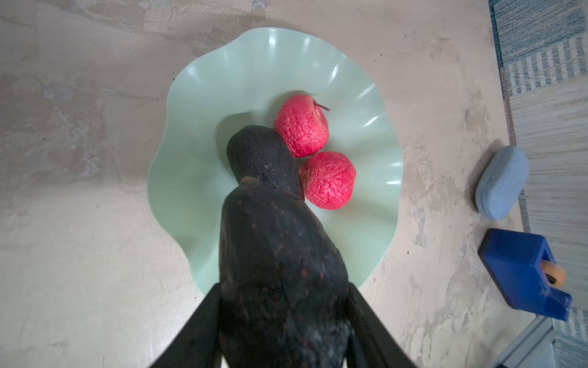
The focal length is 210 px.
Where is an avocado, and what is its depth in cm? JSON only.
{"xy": [258, 152], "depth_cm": 17.4}
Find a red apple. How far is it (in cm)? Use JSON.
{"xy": [301, 124], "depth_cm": 19.1}
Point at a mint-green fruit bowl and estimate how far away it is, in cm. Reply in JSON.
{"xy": [231, 90], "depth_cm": 17.3}
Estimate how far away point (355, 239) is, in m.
0.22
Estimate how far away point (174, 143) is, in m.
0.14
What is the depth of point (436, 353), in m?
0.31
